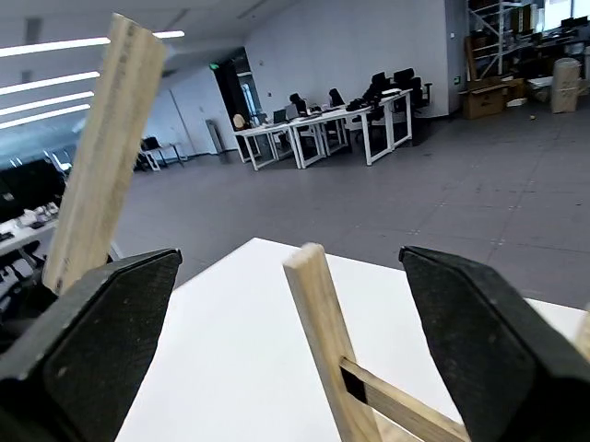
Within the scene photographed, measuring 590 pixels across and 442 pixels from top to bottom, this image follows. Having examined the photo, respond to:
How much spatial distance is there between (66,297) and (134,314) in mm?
15

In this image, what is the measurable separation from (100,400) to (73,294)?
24 millimetres

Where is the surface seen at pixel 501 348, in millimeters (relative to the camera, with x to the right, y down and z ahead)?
(41, 21, 55)

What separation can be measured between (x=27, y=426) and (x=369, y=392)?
12.3 cm

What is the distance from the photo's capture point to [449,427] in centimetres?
10.7

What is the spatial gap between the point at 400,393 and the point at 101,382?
0.113m

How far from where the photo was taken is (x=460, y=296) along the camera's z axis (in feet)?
0.219

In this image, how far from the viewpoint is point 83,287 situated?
0.064 metres

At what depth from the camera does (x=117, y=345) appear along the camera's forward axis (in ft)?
0.216

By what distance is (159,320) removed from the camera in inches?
3.40

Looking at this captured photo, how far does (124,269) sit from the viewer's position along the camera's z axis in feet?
0.232

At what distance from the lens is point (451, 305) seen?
0.071 meters

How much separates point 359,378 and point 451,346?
73 mm

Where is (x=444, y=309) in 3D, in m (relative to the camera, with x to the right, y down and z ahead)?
(0.040, 0.019, 0.074)

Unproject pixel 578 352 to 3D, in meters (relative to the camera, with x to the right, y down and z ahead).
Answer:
(0.049, 0.020, 0.047)

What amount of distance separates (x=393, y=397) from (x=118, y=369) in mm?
108

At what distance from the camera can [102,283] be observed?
6.4cm

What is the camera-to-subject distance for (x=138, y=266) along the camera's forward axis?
2.96 inches
